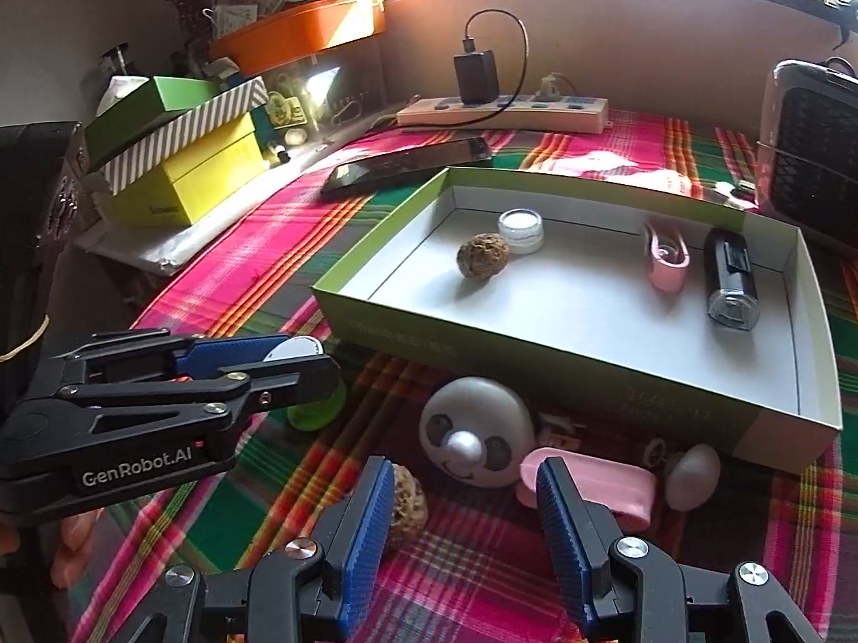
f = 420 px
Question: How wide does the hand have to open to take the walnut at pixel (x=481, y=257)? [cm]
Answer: 2.9cm

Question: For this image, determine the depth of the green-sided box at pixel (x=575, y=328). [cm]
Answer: 20.3cm

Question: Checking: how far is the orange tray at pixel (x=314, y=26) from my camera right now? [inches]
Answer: 15.7in

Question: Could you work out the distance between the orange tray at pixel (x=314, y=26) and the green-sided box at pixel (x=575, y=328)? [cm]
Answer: 53.3cm

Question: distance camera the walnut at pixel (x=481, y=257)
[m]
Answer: 0.220m

